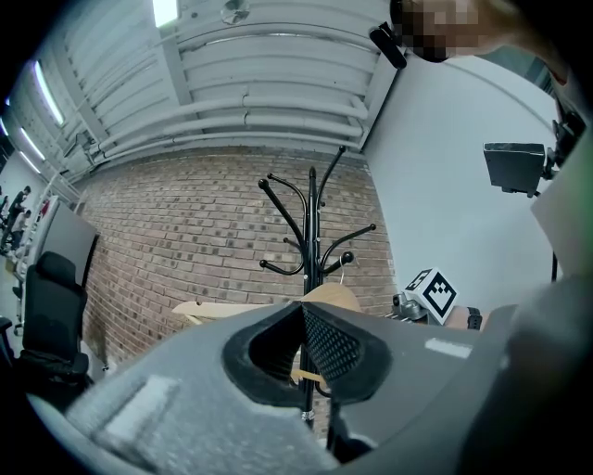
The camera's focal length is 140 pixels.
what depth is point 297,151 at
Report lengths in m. 1.155 metres.
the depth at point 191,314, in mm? 148 millimetres.
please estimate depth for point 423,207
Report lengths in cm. 60.2 centimetres.
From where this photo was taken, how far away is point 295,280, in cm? 72.2 centimetres.
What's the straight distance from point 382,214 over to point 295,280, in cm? 80.2 centimetres.
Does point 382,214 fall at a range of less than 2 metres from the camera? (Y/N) Y.
